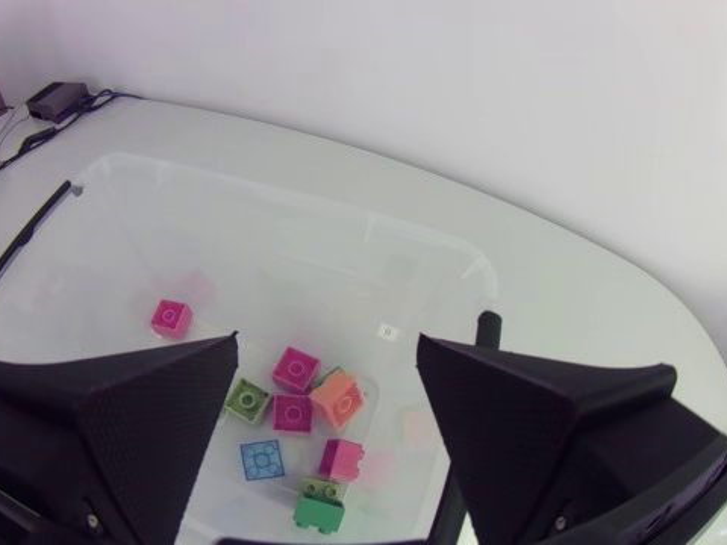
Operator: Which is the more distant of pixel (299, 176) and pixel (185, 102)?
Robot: pixel (185, 102)
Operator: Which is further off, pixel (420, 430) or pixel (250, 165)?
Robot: pixel (250, 165)
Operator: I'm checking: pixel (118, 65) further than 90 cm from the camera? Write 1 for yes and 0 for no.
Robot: 0
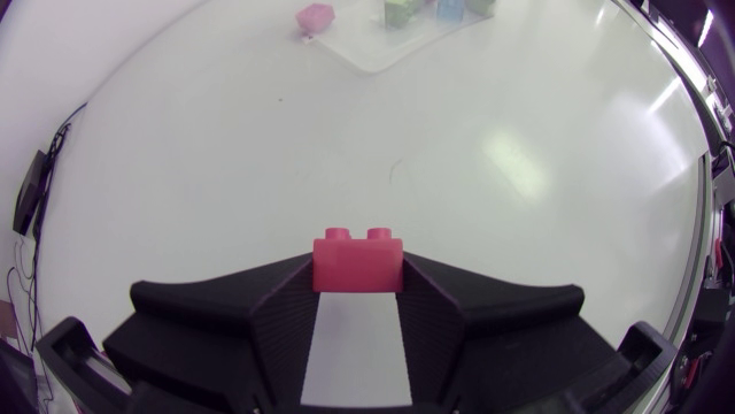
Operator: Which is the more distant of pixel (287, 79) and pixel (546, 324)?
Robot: pixel (287, 79)
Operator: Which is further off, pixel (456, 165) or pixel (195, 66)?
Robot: pixel (195, 66)
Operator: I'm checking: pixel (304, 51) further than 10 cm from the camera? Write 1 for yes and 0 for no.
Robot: 1
